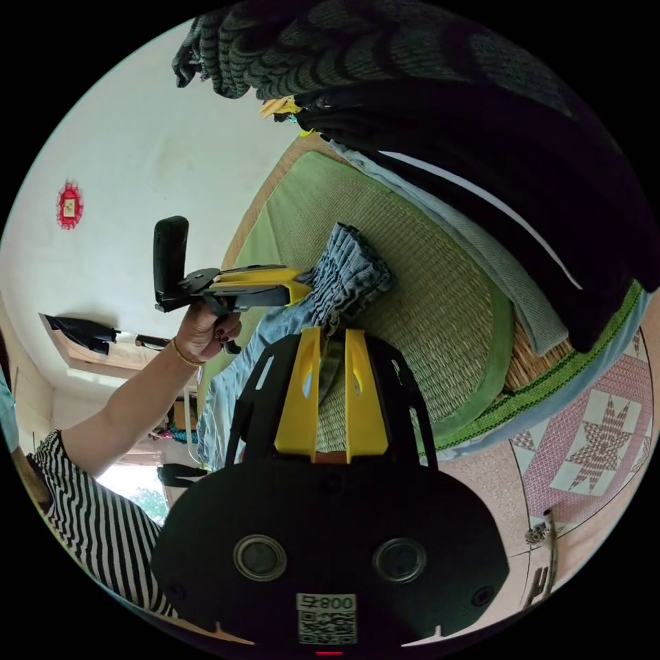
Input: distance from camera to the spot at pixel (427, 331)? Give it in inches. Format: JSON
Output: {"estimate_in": 7.0}
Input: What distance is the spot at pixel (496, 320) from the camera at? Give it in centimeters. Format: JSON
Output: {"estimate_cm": 13.0}
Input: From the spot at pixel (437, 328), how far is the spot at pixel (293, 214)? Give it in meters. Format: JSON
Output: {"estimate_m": 0.482}
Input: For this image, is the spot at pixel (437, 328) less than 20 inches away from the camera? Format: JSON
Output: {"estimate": true}
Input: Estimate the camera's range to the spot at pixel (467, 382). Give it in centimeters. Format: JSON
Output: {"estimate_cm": 14.2}
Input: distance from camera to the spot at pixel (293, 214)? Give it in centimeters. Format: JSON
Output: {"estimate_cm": 46.1}
